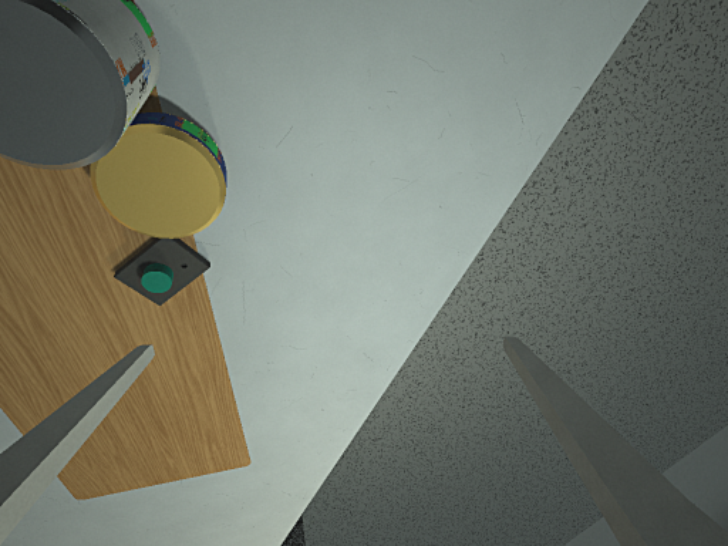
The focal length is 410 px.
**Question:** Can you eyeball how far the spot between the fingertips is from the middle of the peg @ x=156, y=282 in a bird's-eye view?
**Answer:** 170 millimeters

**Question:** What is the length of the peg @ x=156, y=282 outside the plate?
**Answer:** 11 millimeters

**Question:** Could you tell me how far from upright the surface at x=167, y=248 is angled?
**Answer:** 89 degrees

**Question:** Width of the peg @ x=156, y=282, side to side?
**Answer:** 23 millimeters

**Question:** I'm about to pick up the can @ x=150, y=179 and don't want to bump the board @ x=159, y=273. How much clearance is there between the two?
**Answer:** 10 millimeters

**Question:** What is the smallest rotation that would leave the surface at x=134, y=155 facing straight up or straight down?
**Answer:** 0 degrees

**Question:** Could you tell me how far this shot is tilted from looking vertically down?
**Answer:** 39 degrees

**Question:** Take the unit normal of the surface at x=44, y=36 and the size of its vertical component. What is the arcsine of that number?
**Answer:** 90 degrees

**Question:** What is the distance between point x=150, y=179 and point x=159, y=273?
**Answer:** 91 millimeters

